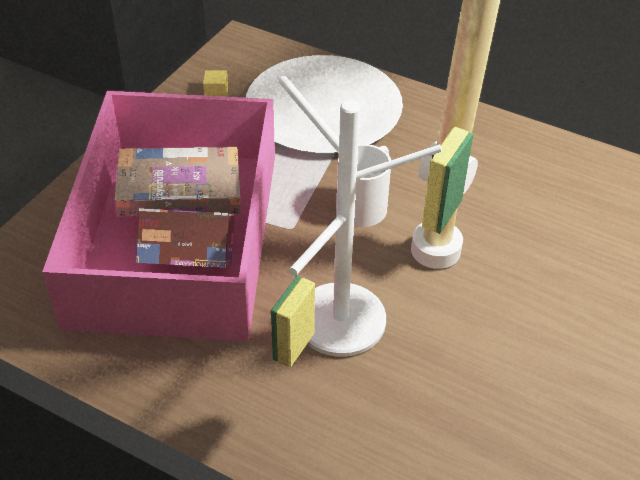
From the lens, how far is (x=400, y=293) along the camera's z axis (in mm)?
1347

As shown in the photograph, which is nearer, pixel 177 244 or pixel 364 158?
pixel 177 244

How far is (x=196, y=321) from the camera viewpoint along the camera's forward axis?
1259 mm

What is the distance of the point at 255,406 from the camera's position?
3.975ft

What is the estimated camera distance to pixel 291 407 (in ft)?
3.97

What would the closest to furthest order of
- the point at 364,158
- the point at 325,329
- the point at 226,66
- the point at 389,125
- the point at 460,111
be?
the point at 460,111
the point at 325,329
the point at 364,158
the point at 389,125
the point at 226,66

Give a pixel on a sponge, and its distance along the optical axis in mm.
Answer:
(447, 180), 1106 mm

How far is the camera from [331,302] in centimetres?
131.6

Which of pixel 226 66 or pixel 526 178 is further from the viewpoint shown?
pixel 226 66

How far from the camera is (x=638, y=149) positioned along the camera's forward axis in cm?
258.0

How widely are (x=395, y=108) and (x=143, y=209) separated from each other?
51.3cm

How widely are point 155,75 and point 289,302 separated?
6.046 feet

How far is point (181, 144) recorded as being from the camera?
1527mm

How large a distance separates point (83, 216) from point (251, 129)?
1.011 feet

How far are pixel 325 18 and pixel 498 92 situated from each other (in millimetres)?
629

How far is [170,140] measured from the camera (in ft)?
4.99

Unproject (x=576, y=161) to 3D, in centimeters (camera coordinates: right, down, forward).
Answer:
(42.2, -12.9, 155.1)

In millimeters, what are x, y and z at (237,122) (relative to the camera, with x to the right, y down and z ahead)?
(-130, -185, 1487)
